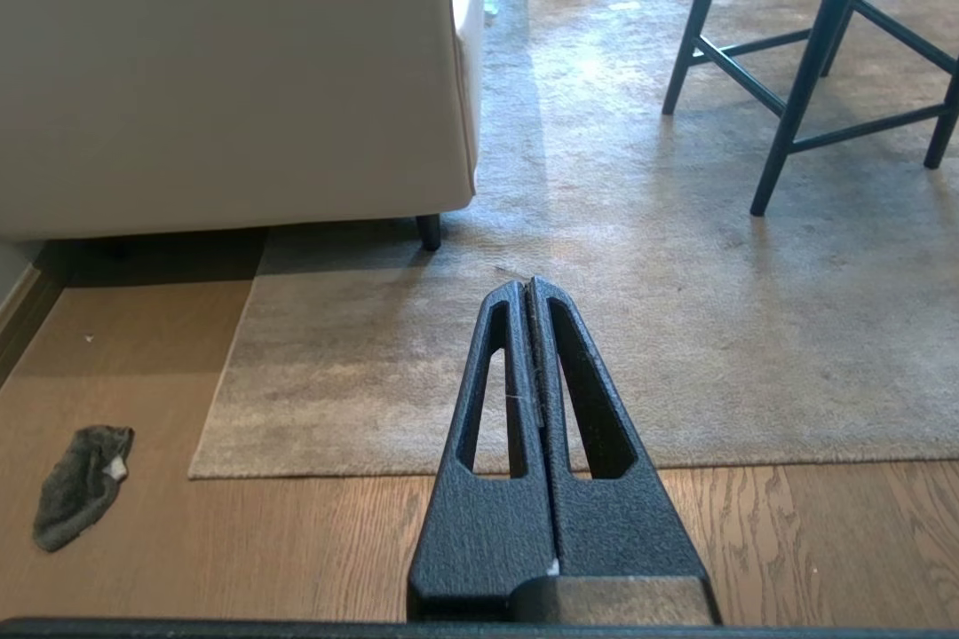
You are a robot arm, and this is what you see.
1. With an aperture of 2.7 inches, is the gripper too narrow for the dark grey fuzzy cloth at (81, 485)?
Yes.
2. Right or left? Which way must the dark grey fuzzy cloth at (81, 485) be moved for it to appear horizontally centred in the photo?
Right.
